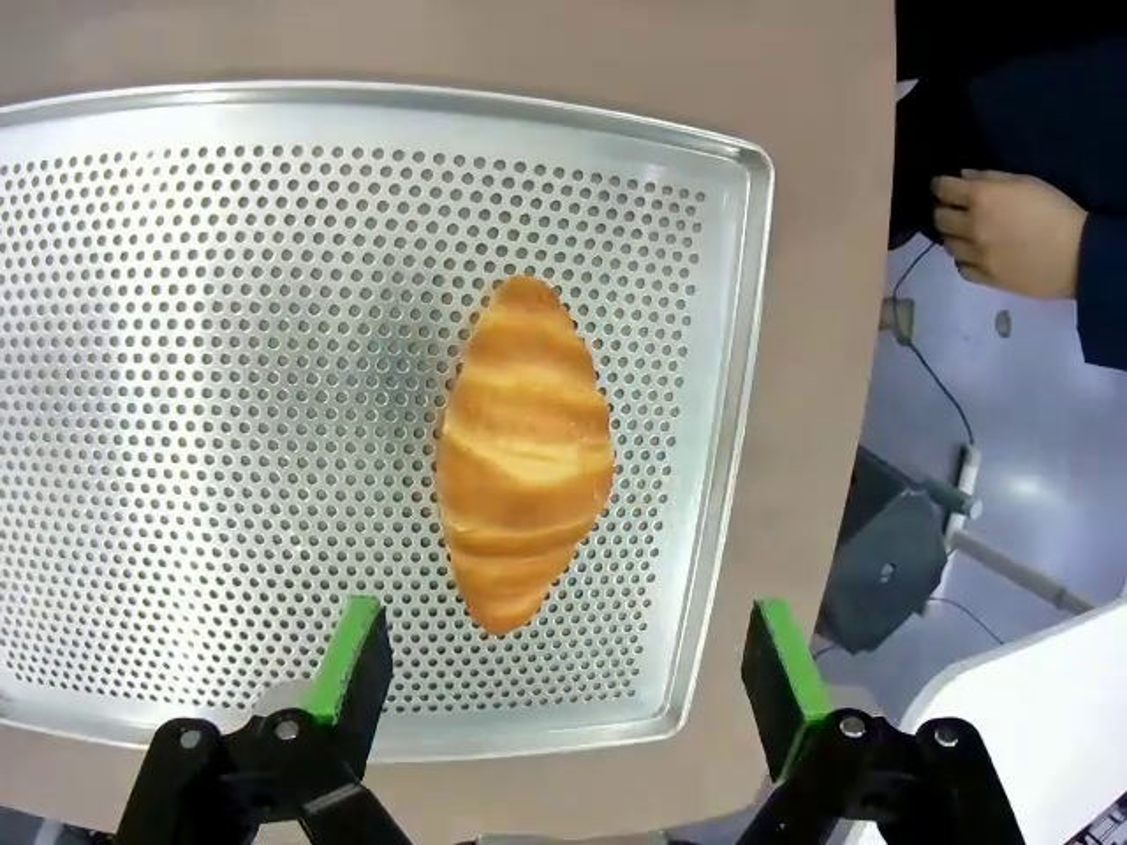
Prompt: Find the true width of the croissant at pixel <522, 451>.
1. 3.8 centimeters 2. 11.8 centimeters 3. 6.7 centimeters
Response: 3

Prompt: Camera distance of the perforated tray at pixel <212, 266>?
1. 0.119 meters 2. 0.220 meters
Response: 2

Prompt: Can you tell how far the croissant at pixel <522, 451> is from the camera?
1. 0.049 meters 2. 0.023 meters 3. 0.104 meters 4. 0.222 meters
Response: 4

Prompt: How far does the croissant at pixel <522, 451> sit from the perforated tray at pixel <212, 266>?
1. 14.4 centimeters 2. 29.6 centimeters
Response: 1

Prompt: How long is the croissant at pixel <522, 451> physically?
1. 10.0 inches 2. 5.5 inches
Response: 2

